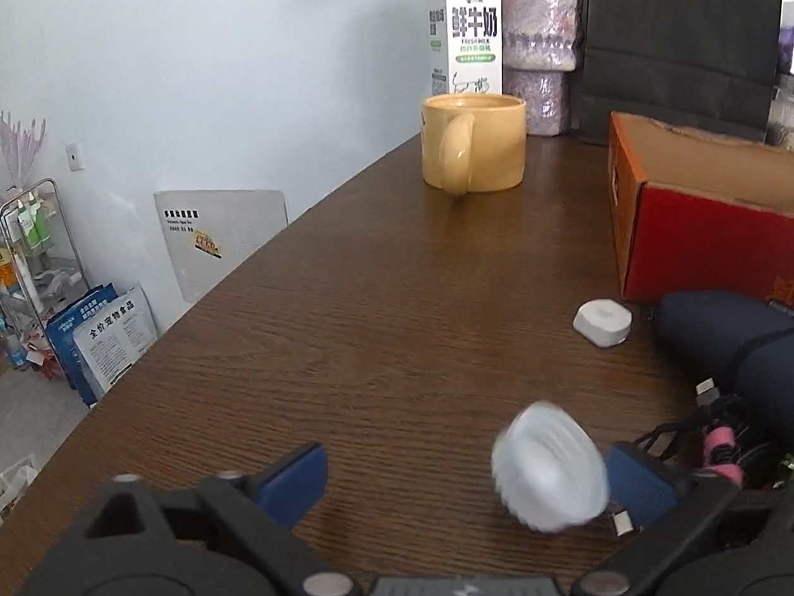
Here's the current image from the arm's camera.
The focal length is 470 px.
Suppose the blurred white ribbed cap at (550, 469) and the yellow mug traded spots. Would the blurred white ribbed cap at (550, 469) then be nearer the camera than the yellow mug?

No.

Suppose you trimmed away the right half of the picture. Would most of the blurred white ribbed cap at (550, 469) remain?

No.

In normalised coordinates running from -1 at the right edge to +1 at the left edge, is the blurred white ribbed cap at (550, 469)'s horizontal coordinate negative or positive?

Negative.

Someone ordered these by distance from the lens, farthest first: the yellow mug, then the blurred white ribbed cap at (550, 469). Is that wrong or correct?

Correct.

